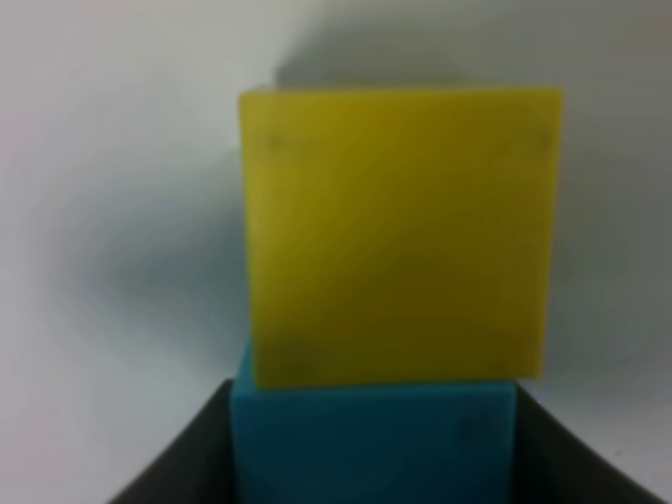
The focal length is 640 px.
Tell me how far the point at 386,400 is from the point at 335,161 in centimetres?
3.9

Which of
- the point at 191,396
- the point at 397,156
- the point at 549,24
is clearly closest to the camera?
the point at 397,156

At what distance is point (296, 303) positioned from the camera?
99mm

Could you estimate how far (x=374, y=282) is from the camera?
9.8 cm

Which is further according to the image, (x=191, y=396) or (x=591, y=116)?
(x=191, y=396)

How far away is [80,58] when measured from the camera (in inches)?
5.06

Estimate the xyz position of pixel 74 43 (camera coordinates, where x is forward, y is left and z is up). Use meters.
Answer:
(0.128, 0.052, 0.041)

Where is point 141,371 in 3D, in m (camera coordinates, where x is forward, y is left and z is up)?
(0.149, 0.045, -0.027)

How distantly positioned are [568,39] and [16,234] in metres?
0.119

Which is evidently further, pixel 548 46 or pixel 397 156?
pixel 548 46

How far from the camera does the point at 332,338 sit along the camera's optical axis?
0.100 meters

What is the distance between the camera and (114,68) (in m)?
0.129

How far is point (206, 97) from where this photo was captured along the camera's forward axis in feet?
0.422

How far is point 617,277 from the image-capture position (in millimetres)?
129

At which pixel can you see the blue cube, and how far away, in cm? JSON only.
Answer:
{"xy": [374, 441], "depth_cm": 10.3}

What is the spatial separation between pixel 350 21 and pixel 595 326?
78 mm

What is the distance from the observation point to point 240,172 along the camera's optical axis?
131 mm

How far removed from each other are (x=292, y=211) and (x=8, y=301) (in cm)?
8.6
